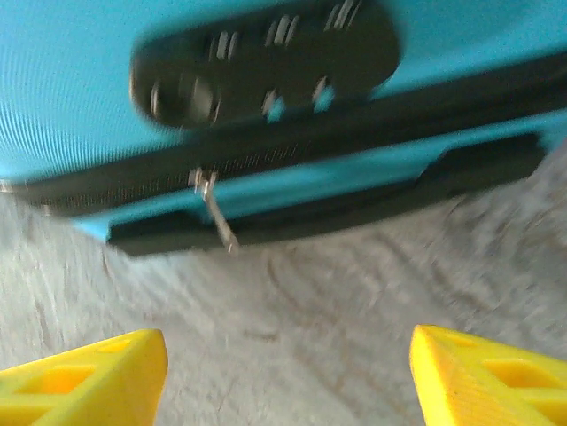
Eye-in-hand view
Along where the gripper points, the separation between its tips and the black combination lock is 0.039 m.
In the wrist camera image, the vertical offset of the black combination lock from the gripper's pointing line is 0.070 m up.
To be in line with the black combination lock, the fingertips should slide 0.006 m left.
